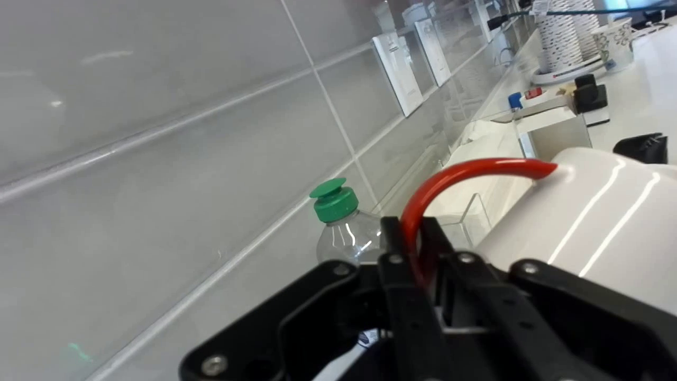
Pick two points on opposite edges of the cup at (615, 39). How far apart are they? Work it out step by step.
Physical size ~ 11.8 cm
Endpoints: (610, 23), (625, 68)
Size in the image = sqrt((625 - 610)**2 + (68 - 23)**2) = 47 px
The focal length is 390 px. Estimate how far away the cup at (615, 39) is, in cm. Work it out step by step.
Distance = focal length * physical size / size in the image = 390 * 11.8 / 47 = 97.9 cm
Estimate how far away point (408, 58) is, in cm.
57.5
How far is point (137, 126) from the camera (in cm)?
25.7
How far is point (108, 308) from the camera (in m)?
0.229
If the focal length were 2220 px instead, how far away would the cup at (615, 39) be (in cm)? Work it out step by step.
Distance = focal length * physical size / size in the image = 2220 * 11.8 / 47 = 557.4 cm
